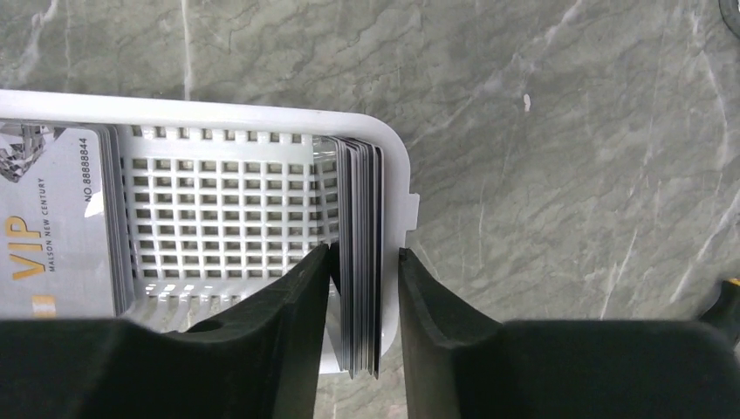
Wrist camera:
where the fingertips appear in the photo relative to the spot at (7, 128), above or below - below
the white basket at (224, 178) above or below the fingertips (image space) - above
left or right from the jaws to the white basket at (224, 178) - left
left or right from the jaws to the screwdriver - right
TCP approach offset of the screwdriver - 1.2 cm
